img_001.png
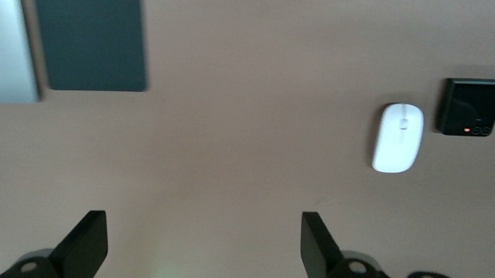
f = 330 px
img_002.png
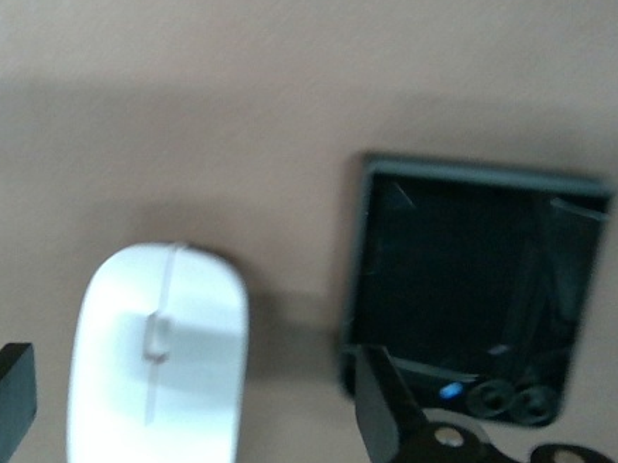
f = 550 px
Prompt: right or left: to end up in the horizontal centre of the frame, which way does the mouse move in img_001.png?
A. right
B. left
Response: B

